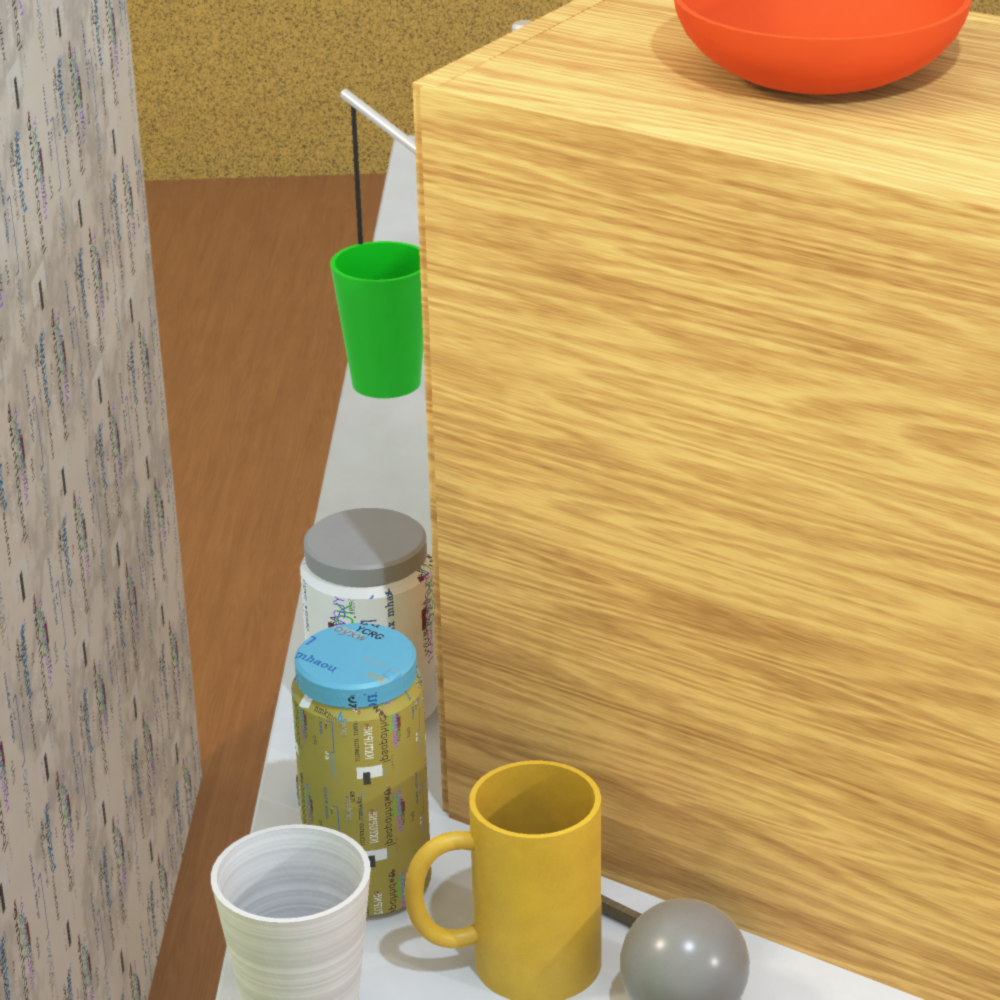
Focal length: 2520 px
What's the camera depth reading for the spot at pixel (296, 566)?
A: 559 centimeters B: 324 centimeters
B
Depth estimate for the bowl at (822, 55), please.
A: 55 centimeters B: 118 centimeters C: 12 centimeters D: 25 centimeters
B
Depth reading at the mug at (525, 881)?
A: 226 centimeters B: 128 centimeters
B
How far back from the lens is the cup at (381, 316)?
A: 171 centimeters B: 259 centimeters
A
